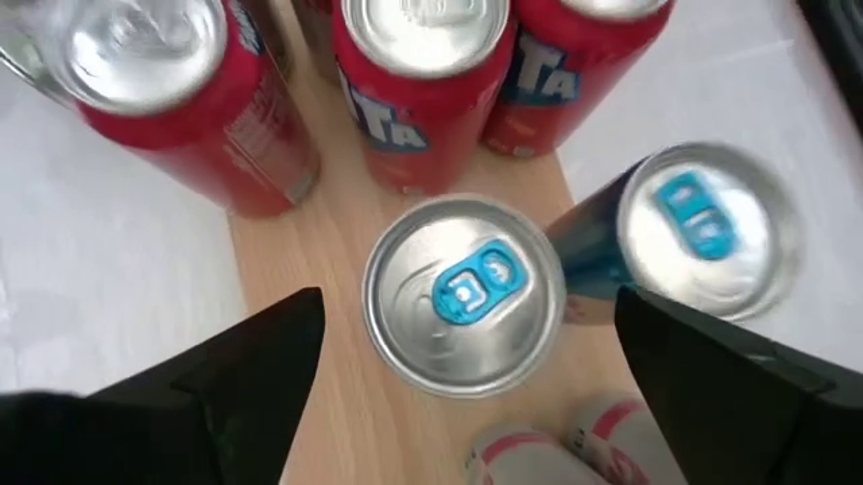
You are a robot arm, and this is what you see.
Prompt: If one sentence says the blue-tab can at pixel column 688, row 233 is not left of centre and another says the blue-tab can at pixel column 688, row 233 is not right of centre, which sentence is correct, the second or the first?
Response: the first

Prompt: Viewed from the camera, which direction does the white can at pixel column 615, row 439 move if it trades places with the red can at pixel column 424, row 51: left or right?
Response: left

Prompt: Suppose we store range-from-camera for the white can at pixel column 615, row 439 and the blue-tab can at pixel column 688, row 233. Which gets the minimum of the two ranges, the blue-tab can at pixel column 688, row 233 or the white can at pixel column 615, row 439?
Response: the blue-tab can

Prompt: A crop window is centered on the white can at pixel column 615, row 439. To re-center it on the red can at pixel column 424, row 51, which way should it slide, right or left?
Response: left

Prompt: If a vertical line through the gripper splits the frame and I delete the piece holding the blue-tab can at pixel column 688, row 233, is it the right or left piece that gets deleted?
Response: right

